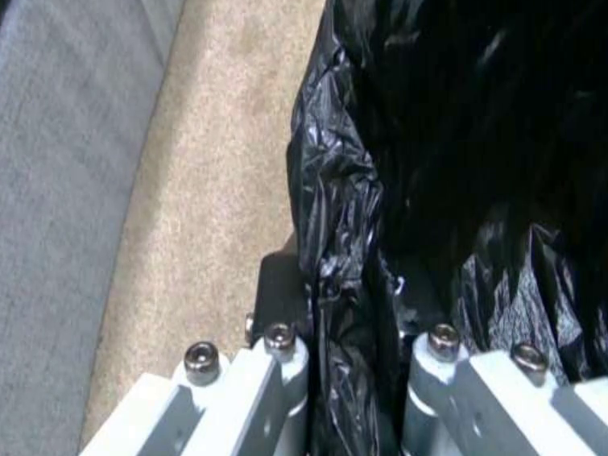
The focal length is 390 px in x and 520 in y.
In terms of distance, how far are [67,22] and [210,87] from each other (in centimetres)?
17.4

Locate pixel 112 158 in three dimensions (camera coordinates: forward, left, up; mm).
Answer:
(412, 201, 55)

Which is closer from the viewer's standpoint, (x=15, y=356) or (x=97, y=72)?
(x=15, y=356)

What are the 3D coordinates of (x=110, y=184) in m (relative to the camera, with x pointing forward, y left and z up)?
(0.411, 0.203, 0.034)

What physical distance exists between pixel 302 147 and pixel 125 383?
1.192ft

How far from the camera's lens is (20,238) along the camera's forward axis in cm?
31.0

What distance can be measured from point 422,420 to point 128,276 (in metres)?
0.413

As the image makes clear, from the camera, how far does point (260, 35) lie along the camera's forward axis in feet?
1.636

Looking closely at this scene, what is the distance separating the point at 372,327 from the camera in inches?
4.16

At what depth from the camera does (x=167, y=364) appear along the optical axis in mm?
402

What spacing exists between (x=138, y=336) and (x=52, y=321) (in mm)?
91

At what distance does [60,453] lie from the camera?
354 millimetres

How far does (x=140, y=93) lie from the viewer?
0.451 meters

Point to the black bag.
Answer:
[521,122]

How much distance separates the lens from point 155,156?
1.562 ft

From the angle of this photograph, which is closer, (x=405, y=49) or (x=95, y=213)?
(x=405, y=49)

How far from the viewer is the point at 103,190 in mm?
400

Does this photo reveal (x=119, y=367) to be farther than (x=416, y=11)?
Yes
